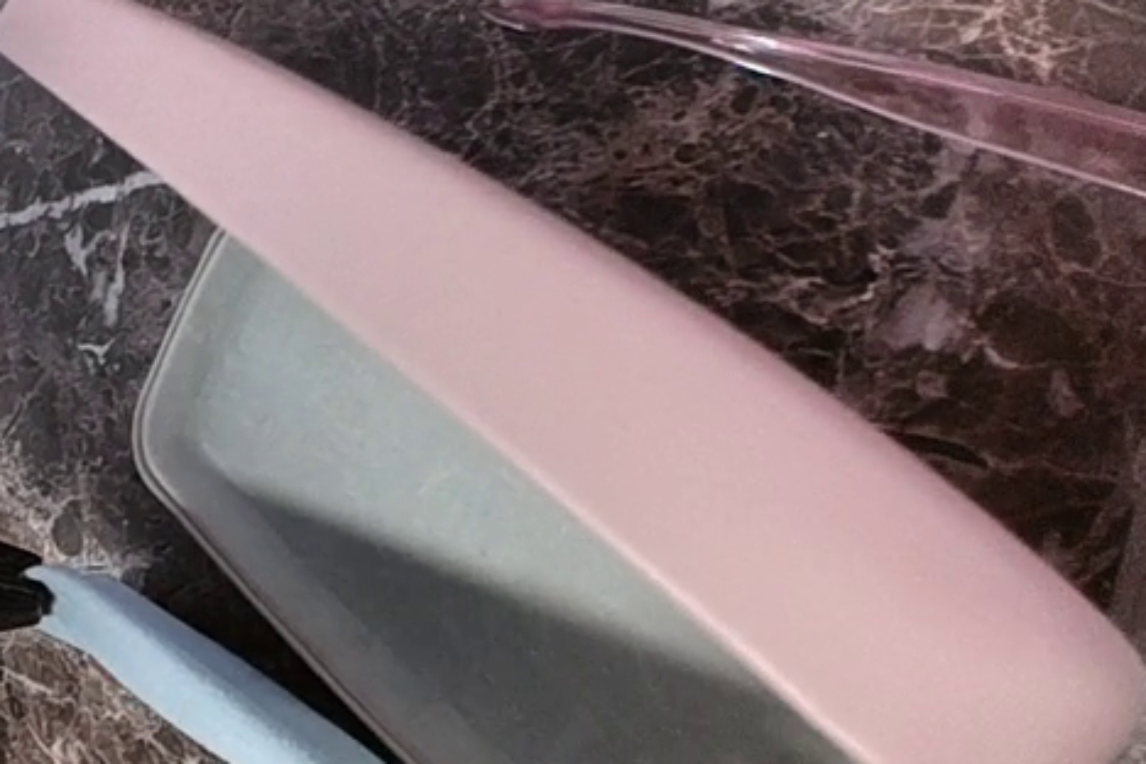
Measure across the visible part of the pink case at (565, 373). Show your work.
True span ~ 1.4 cm
Opposite edges: (502, 451), (647, 275)
Apparent span = sqrt((647 - 502)**2 + (451 - 275)**2) = 228 px
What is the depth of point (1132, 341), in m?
0.093
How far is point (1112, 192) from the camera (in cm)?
9.4
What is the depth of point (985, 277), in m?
0.105
